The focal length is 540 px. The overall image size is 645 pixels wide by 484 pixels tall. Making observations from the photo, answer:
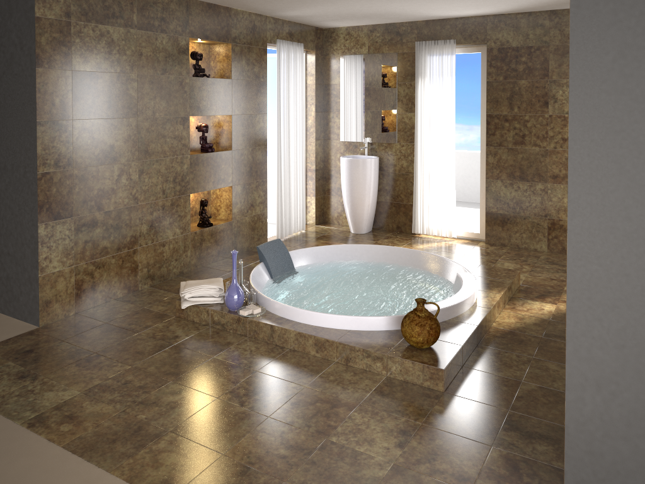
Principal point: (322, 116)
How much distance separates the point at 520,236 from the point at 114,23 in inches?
177

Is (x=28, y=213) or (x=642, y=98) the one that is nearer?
(x=642, y=98)

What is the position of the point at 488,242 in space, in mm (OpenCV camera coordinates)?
(1816, 1380, 5957)

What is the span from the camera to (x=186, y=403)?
2.81 m

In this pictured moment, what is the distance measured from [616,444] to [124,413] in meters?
2.21

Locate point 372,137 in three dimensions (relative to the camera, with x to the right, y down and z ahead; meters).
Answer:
(0.61, 0.26, 6.64)

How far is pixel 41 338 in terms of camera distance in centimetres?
359

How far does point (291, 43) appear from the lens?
6293 millimetres

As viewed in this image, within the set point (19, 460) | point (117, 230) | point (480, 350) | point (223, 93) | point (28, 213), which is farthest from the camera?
point (223, 93)

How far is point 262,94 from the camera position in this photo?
590 centimetres

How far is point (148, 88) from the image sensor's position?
15.0 ft

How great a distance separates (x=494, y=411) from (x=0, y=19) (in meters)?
4.05

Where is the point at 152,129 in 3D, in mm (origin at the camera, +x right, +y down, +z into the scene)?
(-1437, 108, 4591)

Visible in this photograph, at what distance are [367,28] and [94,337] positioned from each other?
14.7ft

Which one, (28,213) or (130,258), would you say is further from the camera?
(130,258)

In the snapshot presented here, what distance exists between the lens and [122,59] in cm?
432

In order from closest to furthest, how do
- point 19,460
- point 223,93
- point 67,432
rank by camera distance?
point 19,460 < point 67,432 < point 223,93

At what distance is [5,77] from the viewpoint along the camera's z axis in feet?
12.8

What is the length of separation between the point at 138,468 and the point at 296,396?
2.81ft

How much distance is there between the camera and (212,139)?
18.4ft

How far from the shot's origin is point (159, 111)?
183 inches

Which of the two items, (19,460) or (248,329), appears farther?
(248,329)

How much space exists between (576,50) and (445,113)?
4192 mm
